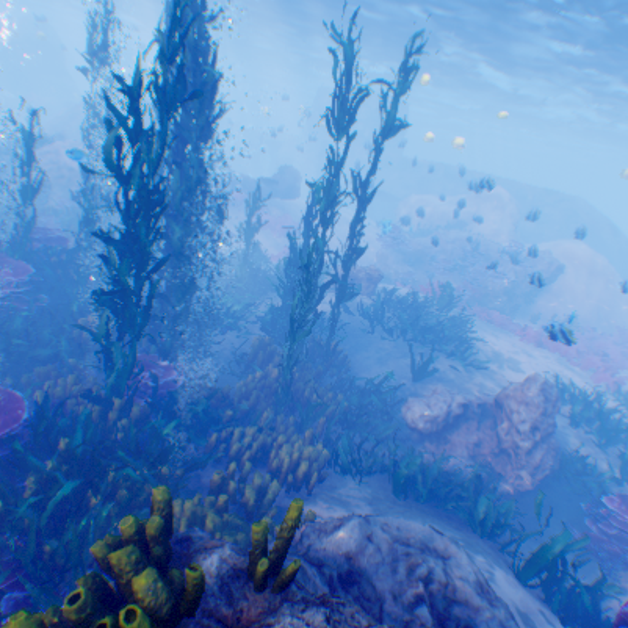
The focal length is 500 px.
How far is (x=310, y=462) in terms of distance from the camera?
29.5 feet

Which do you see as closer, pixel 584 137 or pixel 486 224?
pixel 486 224

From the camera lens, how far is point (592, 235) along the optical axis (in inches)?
1373

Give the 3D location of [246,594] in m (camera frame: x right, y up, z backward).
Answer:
(-0.49, -2.07, -3.72)

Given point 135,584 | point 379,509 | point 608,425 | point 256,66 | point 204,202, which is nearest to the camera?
point 135,584

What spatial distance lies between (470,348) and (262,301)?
23.0 ft

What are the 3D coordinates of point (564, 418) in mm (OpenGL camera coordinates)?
(7033, -2934, -13939)

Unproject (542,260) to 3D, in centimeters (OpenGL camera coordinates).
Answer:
(1149, 269, -2494)

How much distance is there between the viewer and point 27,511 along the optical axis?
6.00 metres

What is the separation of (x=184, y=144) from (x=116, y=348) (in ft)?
14.2

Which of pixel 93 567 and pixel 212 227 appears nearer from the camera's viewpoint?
pixel 93 567

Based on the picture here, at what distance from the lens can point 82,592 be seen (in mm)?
3482

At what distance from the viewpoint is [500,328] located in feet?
67.9

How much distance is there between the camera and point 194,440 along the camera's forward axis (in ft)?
29.5

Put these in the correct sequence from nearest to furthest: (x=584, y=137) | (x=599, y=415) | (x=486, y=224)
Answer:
(x=599, y=415)
(x=486, y=224)
(x=584, y=137)

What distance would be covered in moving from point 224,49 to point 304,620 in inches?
2262

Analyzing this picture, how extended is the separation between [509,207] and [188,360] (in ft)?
84.4

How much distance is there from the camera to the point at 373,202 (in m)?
41.1

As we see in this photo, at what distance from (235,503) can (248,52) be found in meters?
51.6

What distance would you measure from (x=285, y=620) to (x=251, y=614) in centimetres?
52

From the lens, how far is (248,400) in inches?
422

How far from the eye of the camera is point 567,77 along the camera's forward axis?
95.4 ft

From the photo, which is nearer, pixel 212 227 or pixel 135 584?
pixel 135 584
